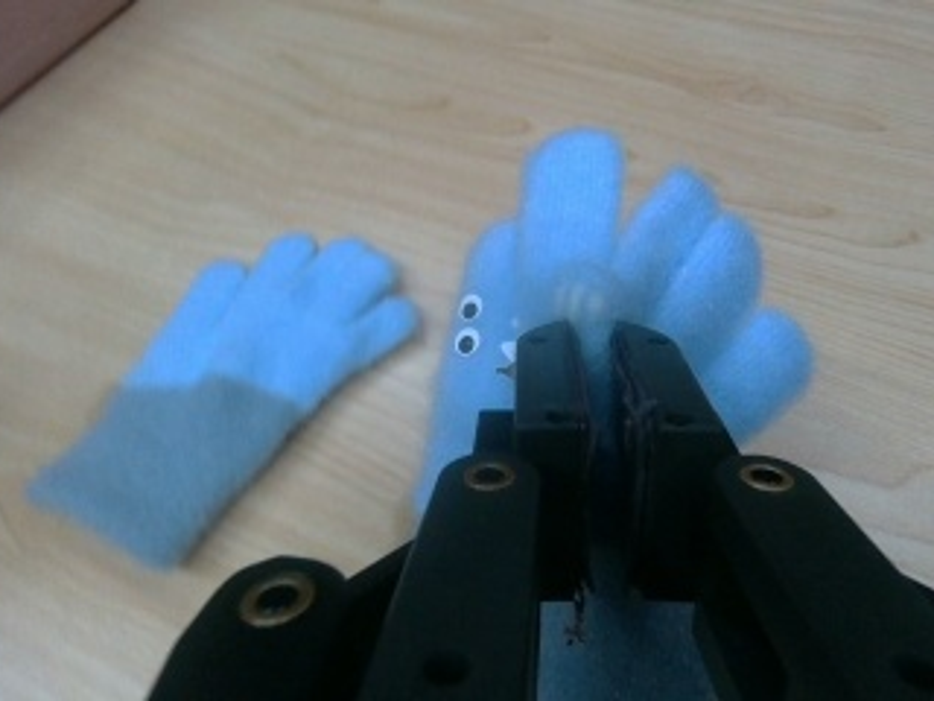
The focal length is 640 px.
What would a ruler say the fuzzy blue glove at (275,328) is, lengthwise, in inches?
Approx. 5.0 inches.
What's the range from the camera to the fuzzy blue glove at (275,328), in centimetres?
Approx. 22.3 centimetres.
